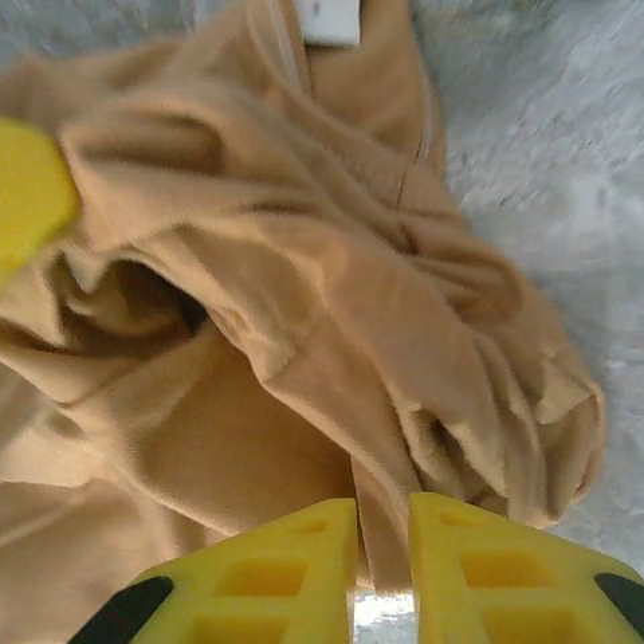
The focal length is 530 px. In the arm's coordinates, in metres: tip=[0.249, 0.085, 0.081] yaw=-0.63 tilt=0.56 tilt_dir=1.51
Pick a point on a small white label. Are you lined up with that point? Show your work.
Small white label: pixel (329, 20)
Going straight down, the gripper lands at: (402, 499)
Error right in the picture: about -0.032 m
Error up in the picture: about 0.127 m
Picture right, in the arm's axes = (cos(yaw), sin(yaw)) = (cos(-0.63), sin(-0.63)) = (0.808, -0.589)
Picture up, in the arm's axes = (-sin(yaw), cos(yaw)) = (0.589, 0.808)
Move = error right * picture right + error up * picture up = -0.032 * (0.808, -0.589) + 0.127 * (0.589, 0.808) = (0.049, 0.121) m
Target = tip + move = (0.249, 0.085) + (0.049, 0.121) = (0.298, 0.206) m
Distance to move = sqrt(0.049^2 + 0.121^2) = 0.131 m
Lined up (within 0.02 m)? 0.131 >= 0.02, so no
